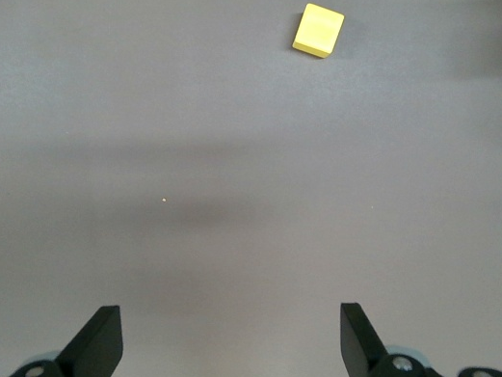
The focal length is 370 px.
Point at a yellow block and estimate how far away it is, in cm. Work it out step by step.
Position in the image: (317, 29)
Endpoints: (299, 24), (337, 38)
Apparent span = sqrt((337 - 299)**2 + (38 - 24)**2) = 40 px
True span ~ 5.0 cm
Distance from the camera = focal length * true span / apparent span = 370 * 5.0 / 40 = 46.2 cm
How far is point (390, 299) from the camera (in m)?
0.572
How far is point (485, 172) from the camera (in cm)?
53.0
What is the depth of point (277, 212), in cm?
55.2
